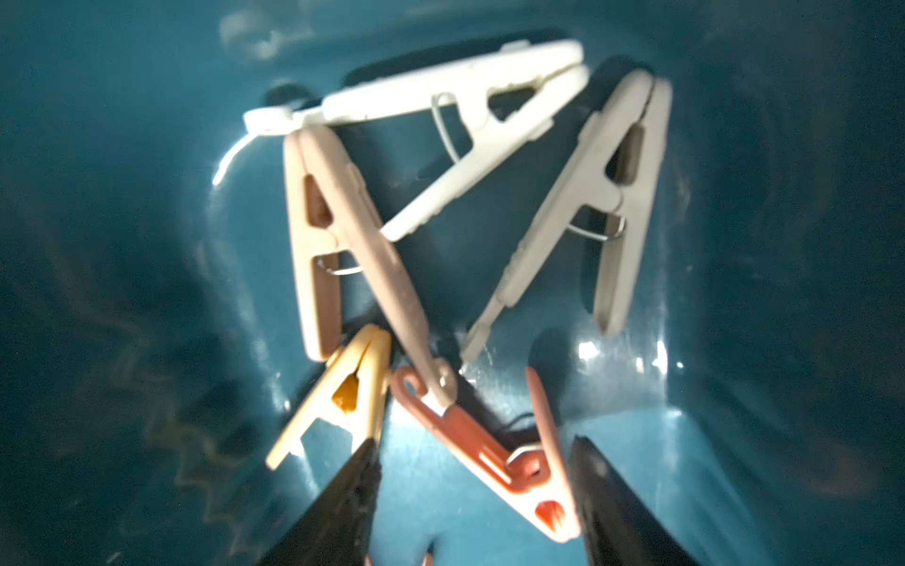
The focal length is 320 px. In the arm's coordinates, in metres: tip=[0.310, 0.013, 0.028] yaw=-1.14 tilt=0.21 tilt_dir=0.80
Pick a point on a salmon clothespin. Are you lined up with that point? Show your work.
Salmon clothespin: at (463, 428)
Spot straight below the gripper: (469, 450)
Error right in the picture ~ -0.002 m
Error up in the picture ~ 0.004 m
Picture right, in the arm's axes = (cos(yaw), sin(yaw)) = (cos(-1.14), sin(-1.14)) = (0.418, -0.909)
Picture up, in the arm's axes = (-sin(yaw), cos(yaw)) = (0.909, 0.418)
Move = error right * picture right + error up * picture up = -0.002 * (0.418, -0.909) + 0.004 * (0.909, 0.418) = (0.003, 0.003) m
Target = tip + move = (0.310, 0.013) + (0.003, 0.003) = (0.313, 0.016) m
Distance to move = sqrt(0.003**2 + 0.003**2) = 0.004 m
Lined up (within 0.02 m)? 0.004 < 0.02, so yes
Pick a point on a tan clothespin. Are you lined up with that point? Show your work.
Tan clothespin: at (342, 220)
Spot straight below the gripper: (469, 450)
Error right in the picture ~ -0.032 m
Error up in the picture ~ 0.065 m
Picture right, in the arm's axes = (cos(yaw), sin(yaw)) = (cos(-1.14), sin(-1.14)) = (0.418, -0.909)
Picture up, in the arm's axes = (-sin(yaw), cos(yaw)) = (0.909, 0.418)
Move = error right * picture right + error up * picture up = -0.032 * (0.418, -0.909) + 0.065 * (0.909, 0.418) = (0.046, 0.056) m
Target = tip + move = (0.310, 0.013) + (0.046, 0.056) = (0.356, 0.069) m
Distance to move = sqrt(0.046**2 + 0.056**2) = 0.072 m
Lined up (within 0.02 m)? 0.072 >= 0.02, so no
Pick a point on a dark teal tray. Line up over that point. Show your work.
Dark teal tray: at (146, 244)
Spot straight below the gripper: (469, 450)
Error right in the picture ~ -0.084 m
Error up in the picture ~ 0.059 m
Picture right, in the arm's axes = (cos(yaw), sin(yaw)) = (cos(-1.14), sin(-1.14)) = (0.418, -0.909)
Picture up, in the arm's axes = (-sin(yaw), cos(yaw)) = (0.909, 0.418)
Move = error right * picture right + error up * picture up = -0.084 * (0.418, -0.909) + 0.059 * (0.909, 0.418) = (0.019, 0.101) m
Target = tip + move = (0.310, 0.013) + (0.019, 0.101) = (0.329, 0.114) m
Distance to move = sqrt(0.019**2 + 0.101**2) = 0.103 m
Already lined up (within 0.02 m)? 0.103 >= 0.02, so no
